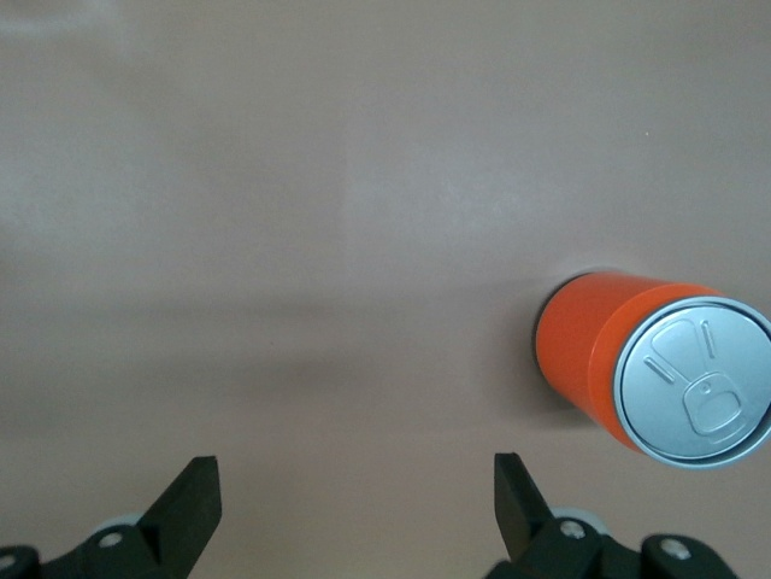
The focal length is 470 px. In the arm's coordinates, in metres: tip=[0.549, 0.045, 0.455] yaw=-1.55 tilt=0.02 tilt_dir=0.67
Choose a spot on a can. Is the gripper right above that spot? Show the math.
Can: at (665, 361)
Going straight down, the gripper lands at: (382, 303)
Error right in the image ~ 0.263 m
Error up in the image ~ -0.032 m
Image right, in the arm's axes = (cos(yaw), sin(yaw)) = (cos(-1.55), sin(-1.55)) = (0.021, -1.000)
Image up, in the arm's axes = (-sin(yaw), cos(yaw)) = (1.000, 0.021)
Move = error right * image right + error up * image up = 0.263 * (0.021, -1.000) + (-0.032) * (1.000, 0.021) = (-0.026, -0.264) m
New position = tip + move = (0.549, 0.045) + (-0.026, -0.264) = (0.523, -0.219) m
Length of the move = sqrt((-0.026)**2 + (-0.264)**2) = 0.265 m
Lined up (within 0.02 m)? 0.265 >= 0.02, so no
